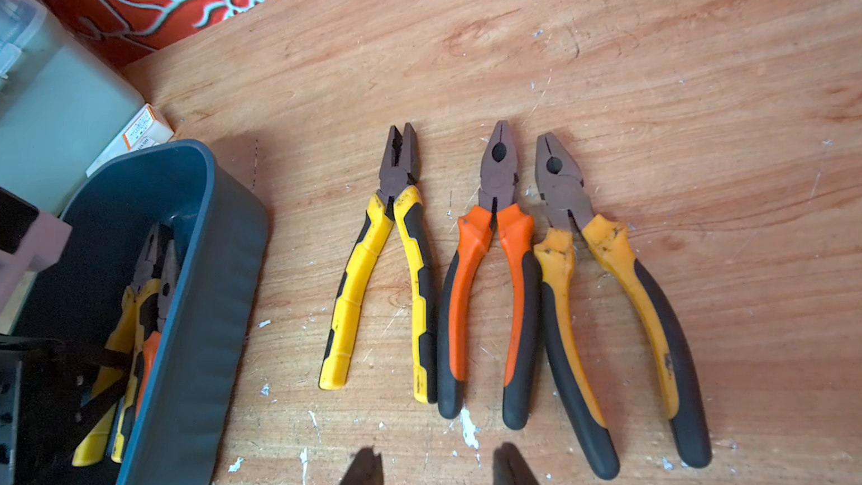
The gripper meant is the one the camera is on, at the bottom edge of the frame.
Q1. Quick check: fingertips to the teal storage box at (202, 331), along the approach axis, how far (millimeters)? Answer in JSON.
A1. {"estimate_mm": 121}

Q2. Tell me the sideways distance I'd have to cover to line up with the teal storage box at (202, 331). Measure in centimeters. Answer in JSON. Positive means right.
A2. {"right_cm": -14.4}

